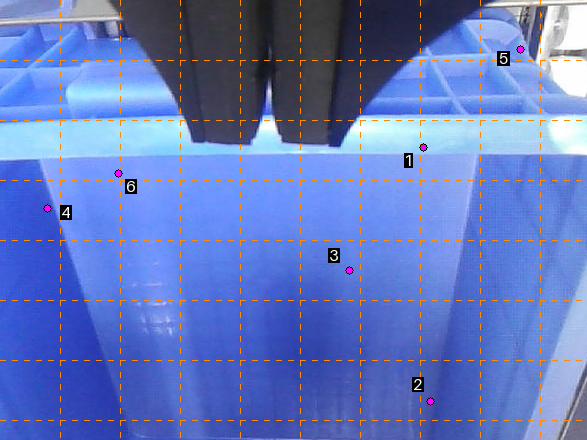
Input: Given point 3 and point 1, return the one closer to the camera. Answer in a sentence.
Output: Point 1 is nearer the lens.
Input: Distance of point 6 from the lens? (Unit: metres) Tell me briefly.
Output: Maybe 0.389 m.
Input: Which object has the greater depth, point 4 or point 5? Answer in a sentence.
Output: Point 4 is the more distant one.
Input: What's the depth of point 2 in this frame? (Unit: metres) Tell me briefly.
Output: 0.516 m from the camera.
